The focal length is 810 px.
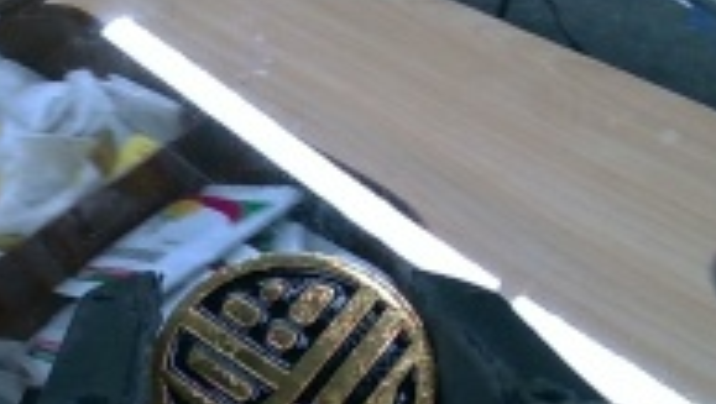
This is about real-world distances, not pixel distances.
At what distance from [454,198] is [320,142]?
0.229 feet

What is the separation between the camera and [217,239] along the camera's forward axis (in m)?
0.273

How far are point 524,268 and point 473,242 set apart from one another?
2.4 centimetres

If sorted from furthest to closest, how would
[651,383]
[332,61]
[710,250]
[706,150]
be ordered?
[332,61], [706,150], [710,250], [651,383]

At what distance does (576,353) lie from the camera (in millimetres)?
317

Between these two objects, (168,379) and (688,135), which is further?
(688,135)

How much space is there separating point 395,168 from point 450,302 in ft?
0.958

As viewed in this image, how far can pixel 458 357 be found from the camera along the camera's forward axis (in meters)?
0.085

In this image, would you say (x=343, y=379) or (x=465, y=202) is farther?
(x=465, y=202)

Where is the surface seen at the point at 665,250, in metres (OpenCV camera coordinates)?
(0.124, 0.021, 0.357)

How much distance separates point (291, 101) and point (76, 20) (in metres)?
0.115

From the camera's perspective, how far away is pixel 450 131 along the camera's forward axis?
404 millimetres

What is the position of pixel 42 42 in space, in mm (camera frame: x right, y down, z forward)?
(-146, -75, 363)

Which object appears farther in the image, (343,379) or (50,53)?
(50,53)

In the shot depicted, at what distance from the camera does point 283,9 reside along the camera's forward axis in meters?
0.476

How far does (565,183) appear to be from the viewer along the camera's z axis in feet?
1.256

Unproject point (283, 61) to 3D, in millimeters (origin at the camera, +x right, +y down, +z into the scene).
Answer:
(-41, -75, 439)

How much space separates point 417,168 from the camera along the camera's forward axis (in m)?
0.384

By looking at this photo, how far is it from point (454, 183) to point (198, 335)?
0.974ft

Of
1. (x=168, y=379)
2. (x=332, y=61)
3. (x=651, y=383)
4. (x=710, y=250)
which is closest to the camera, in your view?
(x=168, y=379)

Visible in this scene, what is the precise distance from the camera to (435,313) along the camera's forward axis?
9.1 cm

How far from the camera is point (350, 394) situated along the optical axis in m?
0.087

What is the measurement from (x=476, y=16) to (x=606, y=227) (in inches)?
6.40
